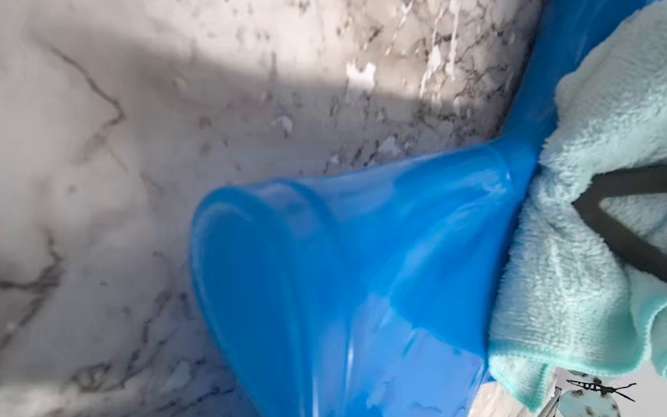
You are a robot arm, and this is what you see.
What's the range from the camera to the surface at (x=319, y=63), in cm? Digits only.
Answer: 11.9
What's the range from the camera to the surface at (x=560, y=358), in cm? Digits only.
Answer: 18.8
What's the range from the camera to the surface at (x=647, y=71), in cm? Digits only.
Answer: 17.2
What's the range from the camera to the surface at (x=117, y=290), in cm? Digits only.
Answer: 8.2
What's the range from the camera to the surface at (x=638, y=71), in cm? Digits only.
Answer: 17.4
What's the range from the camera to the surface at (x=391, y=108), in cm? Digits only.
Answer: 15.1
